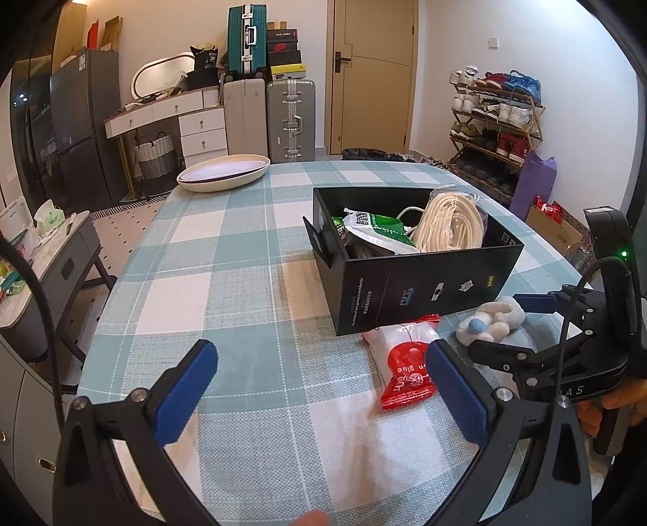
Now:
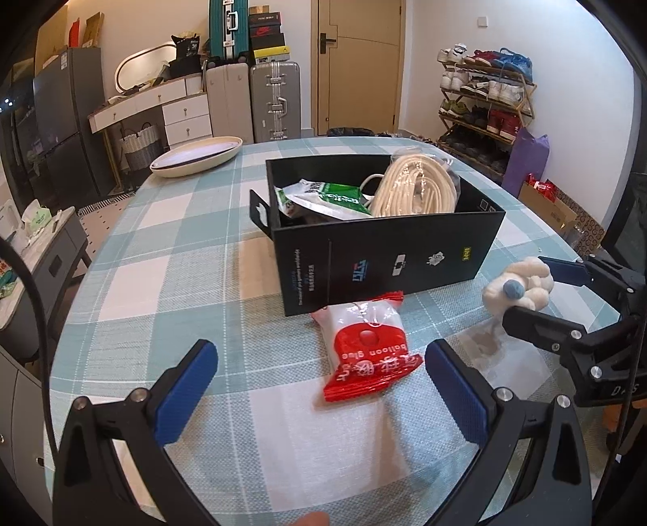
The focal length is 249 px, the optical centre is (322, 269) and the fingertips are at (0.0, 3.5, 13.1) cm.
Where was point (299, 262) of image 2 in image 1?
[361, 289]
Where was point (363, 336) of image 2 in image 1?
[411, 353]
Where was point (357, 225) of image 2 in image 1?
[412, 258]
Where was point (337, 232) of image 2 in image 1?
[395, 264]
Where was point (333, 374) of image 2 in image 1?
[387, 386]
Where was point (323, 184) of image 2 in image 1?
[368, 214]
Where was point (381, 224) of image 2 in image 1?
[430, 258]
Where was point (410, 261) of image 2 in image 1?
[446, 288]
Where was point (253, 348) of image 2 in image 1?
[309, 365]
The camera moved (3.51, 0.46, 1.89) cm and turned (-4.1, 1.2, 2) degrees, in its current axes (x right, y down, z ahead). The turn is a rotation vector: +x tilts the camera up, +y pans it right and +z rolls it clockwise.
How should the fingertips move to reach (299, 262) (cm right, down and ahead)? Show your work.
Match in image 1: (361, 289)
Lens distortion: small
Corrected for the turn = (361, 289) rotated by (4.1, -1.2, -2) degrees = (356, 270)
Disparity in x = 356 − 299 = 57 px
Pixels from centre = 356 − 322 = 34 px
Depth = (focal length × move right − pixels from centre × move ahead) ÷ disparity = (249 × 3.51 − 34 × 1.89) ÷ 57 = (873.99 − 64.26) ÷ 57 = 809.73 ÷ 57 = 14.2 cm
Right of the camera = (x − centre x) × depth ÷ focal length = (299 − 322) × 14.2 ÷ 249 = -1.3 cm
Down from the camera = (y − centre y) × depth ÷ focal length = (262 − 269) × 14.2 ÷ 249 = -0.4 cm
From the fingertips = (right, down, depth) − fingertips = (-1.3, -0.4, 14.2) − (0.0, 3.5, 13.1) = (-1.3, -3.9, 1.1) cm
Would closing now pinch that exact spot? no
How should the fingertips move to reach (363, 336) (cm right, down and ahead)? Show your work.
Match in image 1: (411, 353)
Lens distortion: too large to triangulate
Depth ≈ 13.9 cm
Right of the camera ≈ 2.4 cm
Down from the camera ≈ 3.9 cm
From the fingertips = (right, down, depth) − fingertips = (2.4, 3.9, 13.9) − (0.0, 3.5, 13.1) = (2.4, 0.4, 0.8) cm
Would closing now pinch that exact spot? maybe
